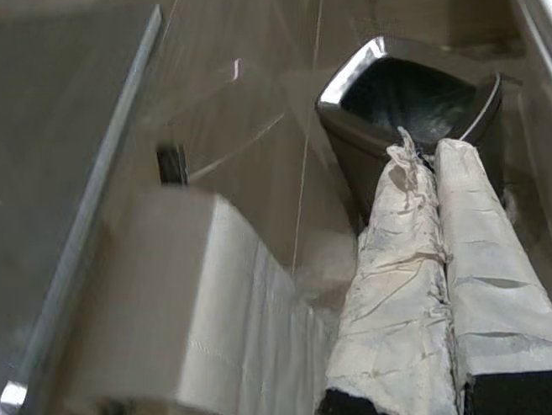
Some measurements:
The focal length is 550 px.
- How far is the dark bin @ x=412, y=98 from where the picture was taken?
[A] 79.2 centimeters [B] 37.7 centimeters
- [A] 79.2 centimeters
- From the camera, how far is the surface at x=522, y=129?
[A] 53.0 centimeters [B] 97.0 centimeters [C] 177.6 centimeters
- [B] 97.0 centimeters
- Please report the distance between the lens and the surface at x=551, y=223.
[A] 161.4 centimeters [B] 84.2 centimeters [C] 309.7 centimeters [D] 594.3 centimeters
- [B] 84.2 centimeters
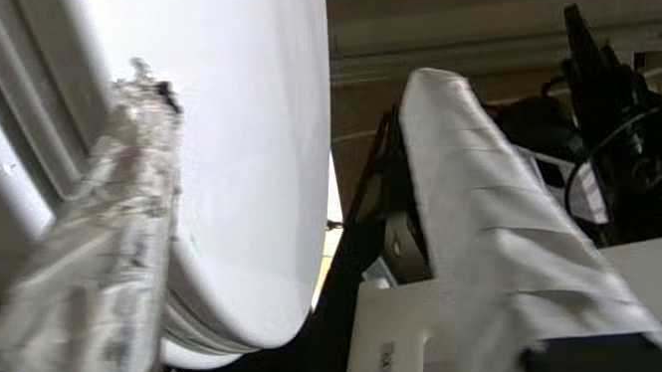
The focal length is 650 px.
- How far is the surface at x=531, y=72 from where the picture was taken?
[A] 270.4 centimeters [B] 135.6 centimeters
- [B] 135.6 centimeters
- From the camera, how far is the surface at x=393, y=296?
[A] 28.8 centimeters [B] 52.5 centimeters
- [B] 52.5 centimeters
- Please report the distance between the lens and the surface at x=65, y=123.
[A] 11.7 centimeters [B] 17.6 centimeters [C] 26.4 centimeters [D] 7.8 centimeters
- [B] 17.6 centimeters
